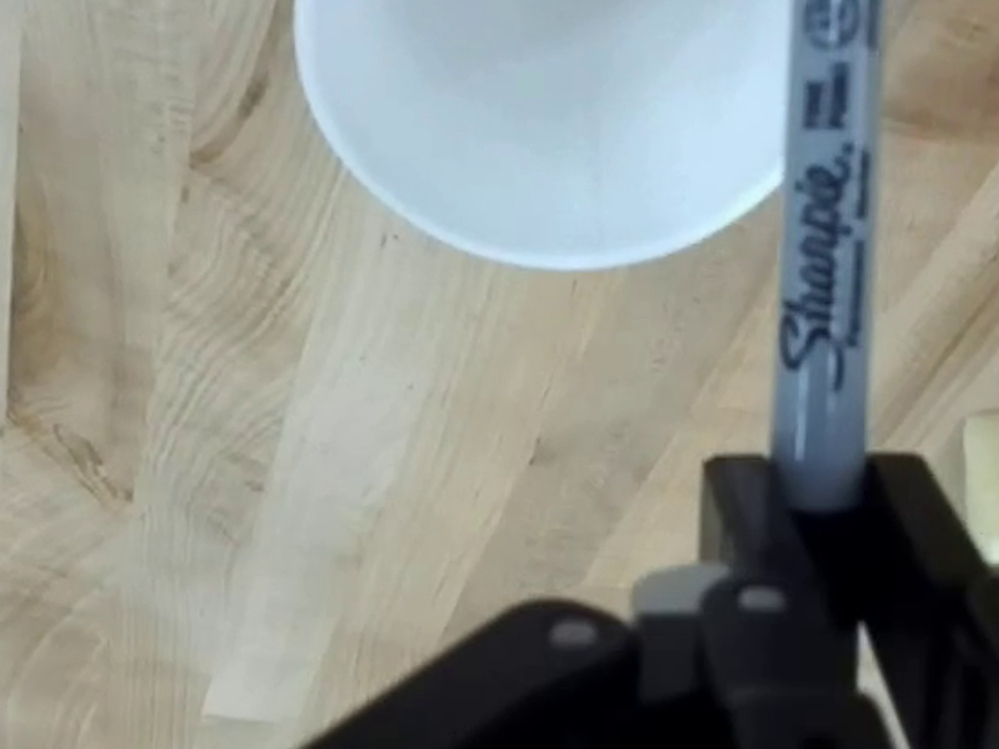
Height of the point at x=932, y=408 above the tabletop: 0.0 centimetres.
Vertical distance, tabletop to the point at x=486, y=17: 4.8 centimetres.
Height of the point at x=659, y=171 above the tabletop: 9.4 centimetres.
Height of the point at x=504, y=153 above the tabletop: 8.8 centimetres.
